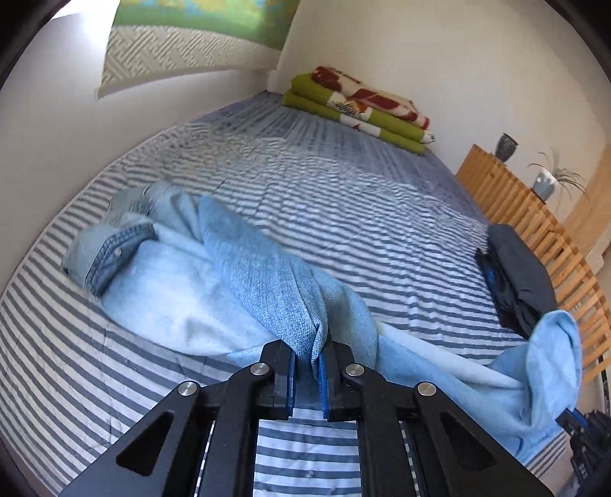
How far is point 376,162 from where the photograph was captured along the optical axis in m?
0.852

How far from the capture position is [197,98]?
2.224ft

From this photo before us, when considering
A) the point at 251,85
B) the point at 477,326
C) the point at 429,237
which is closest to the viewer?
the point at 477,326

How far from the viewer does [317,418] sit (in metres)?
0.222

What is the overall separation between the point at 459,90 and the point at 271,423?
79.54 inches

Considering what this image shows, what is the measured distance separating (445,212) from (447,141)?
115.6 centimetres

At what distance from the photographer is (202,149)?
551 mm

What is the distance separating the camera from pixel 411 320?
13.62 inches

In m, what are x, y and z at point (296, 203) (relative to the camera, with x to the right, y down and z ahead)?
(-0.021, -0.116, 0.474)

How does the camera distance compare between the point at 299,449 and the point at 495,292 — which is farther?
the point at 495,292

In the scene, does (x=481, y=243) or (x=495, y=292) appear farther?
(x=481, y=243)

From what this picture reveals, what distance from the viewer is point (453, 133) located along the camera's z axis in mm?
1316

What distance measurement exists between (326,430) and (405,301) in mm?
246

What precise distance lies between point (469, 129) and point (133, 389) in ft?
6.906

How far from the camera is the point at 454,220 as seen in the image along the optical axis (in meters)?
0.688

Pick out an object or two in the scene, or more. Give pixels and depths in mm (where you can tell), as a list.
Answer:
- pants (214, 290)
- bed (363, 213): 522 mm

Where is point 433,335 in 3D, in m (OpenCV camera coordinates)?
(0.212, 0.125, 0.335)

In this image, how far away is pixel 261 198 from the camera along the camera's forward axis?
45.4 cm
